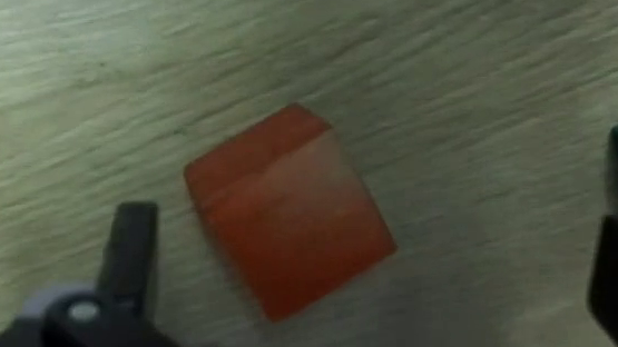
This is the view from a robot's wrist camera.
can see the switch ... false
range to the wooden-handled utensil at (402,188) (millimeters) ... no wooden-handled utensil visible
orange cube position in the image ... (294,224)
